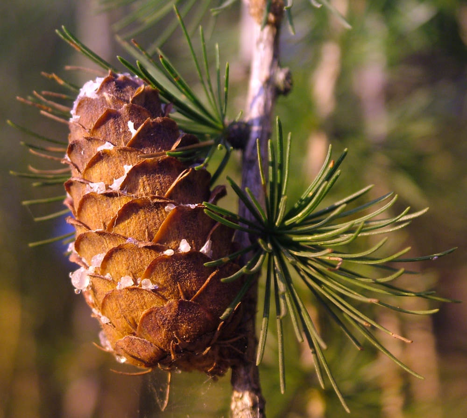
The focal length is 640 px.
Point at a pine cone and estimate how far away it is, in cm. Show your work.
Position in the image: (146, 233)
Opposite edges: (102, 79), (186, 369)
Span in the image = sqrt((186 - 102)^2 + (369 - 79)^2) = 302 px
Real span ≈ 3.2 cm
Distance from the camera = focal length * real span / span in the image = 640 * 3.2 / 302 = 6.8 cm
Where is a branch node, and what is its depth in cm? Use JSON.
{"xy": [283, 81], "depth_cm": 8.3}
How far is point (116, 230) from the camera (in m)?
0.067
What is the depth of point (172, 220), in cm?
6.7
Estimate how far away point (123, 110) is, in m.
0.070
